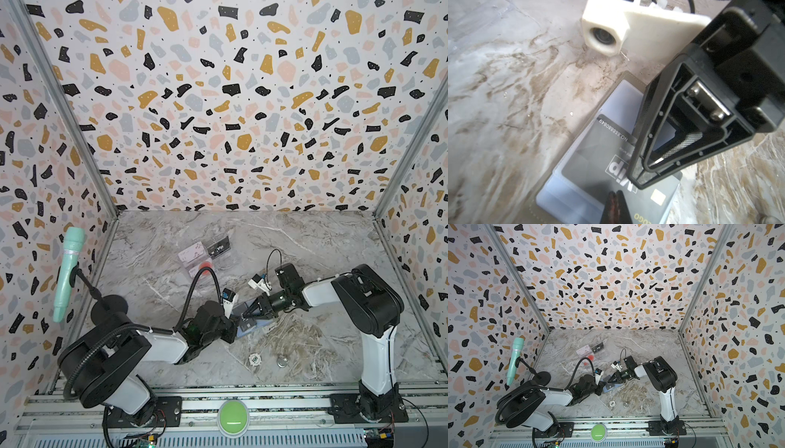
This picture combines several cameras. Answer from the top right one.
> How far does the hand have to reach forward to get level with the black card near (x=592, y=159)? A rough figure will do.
0.03 m from the fingertips.
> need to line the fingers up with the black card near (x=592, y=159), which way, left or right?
Left.
